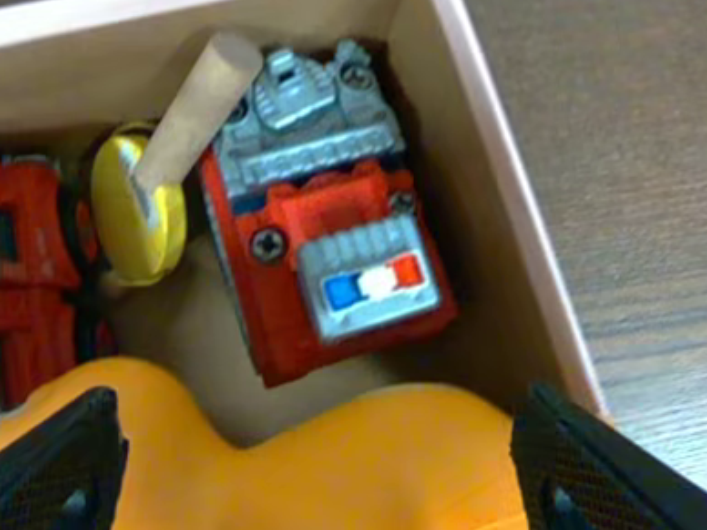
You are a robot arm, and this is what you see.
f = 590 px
fingertips to the wooden handle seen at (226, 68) along approach axis:
81 mm
pre-approach fingertip alignment for the wooden handle:
24 mm left, 37 mm up
